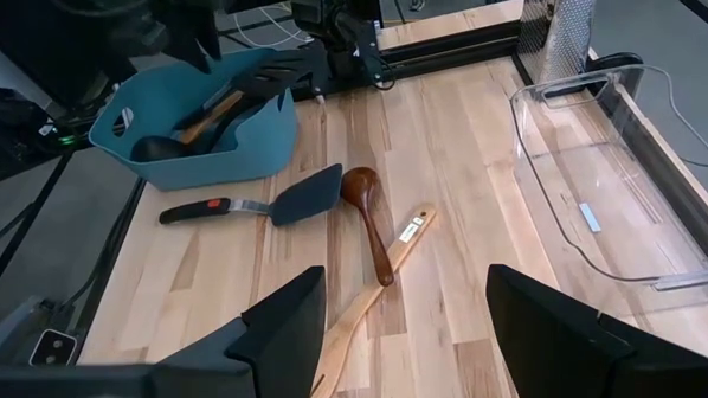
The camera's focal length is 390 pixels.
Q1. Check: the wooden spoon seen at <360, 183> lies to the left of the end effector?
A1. yep

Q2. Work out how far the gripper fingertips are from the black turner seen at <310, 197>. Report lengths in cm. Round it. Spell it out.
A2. forty-one centimetres

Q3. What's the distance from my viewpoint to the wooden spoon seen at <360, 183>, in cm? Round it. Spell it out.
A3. fifty-three centimetres

